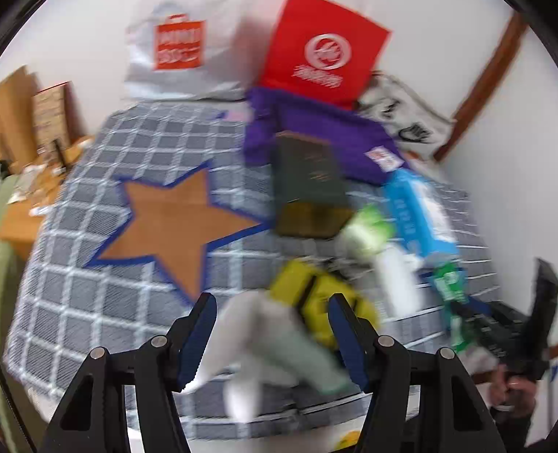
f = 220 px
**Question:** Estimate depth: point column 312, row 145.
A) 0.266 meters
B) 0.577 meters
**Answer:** A)

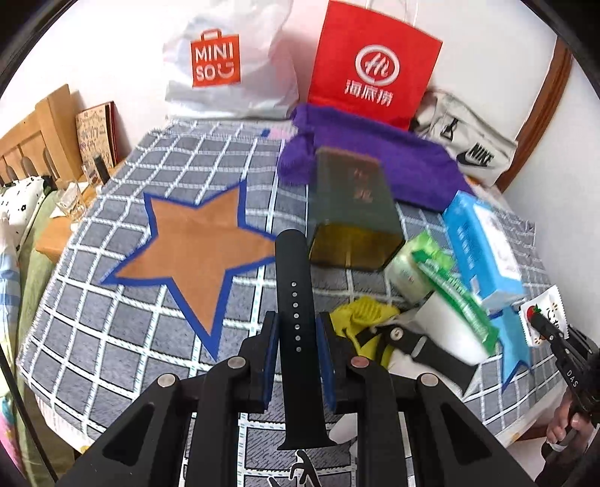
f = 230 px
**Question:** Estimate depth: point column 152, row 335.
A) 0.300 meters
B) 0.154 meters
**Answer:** B)

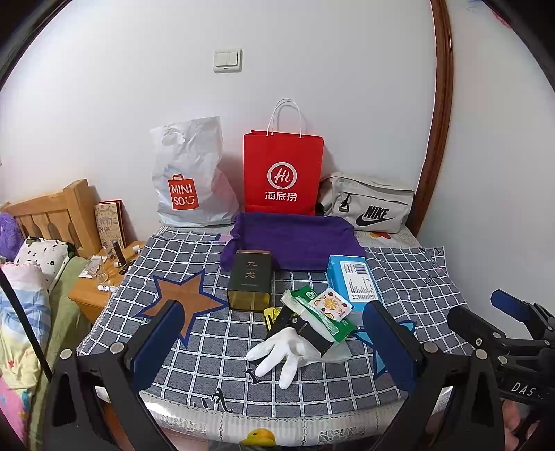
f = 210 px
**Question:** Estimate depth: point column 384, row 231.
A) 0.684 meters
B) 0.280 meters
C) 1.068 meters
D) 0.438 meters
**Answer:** A)

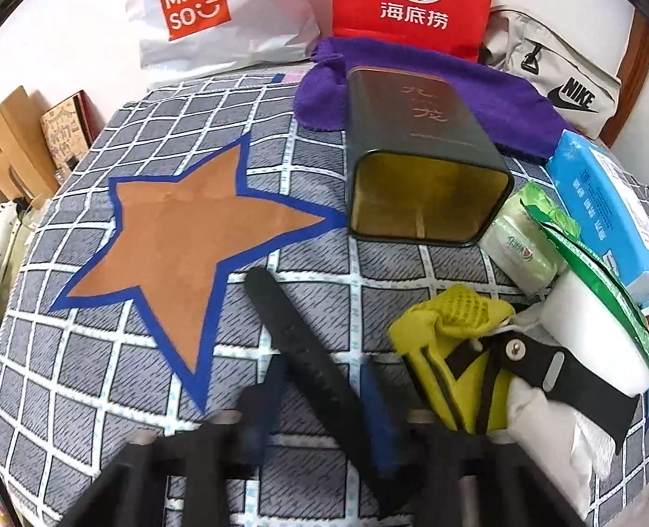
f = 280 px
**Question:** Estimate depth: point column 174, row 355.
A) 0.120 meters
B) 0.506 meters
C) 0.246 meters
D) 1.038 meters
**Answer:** A)

